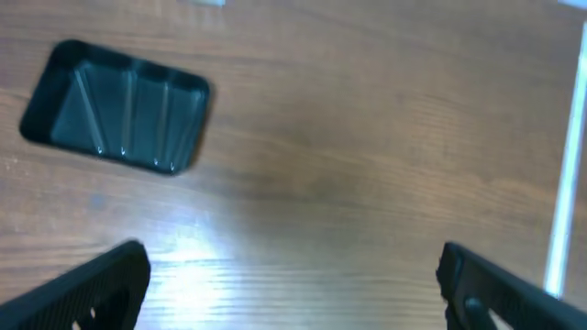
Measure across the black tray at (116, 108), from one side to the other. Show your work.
Actual size: about 13.3 cm
Edges: (103, 156), (130, 56)
Size in the image = sqrt((130 - 103)^2 + (156 - 56)^2) = 104 px
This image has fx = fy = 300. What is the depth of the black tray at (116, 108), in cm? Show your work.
Depth = focal length * actual size / size in the image = 300 * 13.3 / 104 = 38.4 cm
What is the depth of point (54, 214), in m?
0.35
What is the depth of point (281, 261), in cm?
39.2
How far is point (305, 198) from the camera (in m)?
0.41
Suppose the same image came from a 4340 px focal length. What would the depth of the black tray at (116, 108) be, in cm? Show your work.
Depth = focal length * actual size / size in the image = 4340 * 13.3 / 104 = 555.0 cm
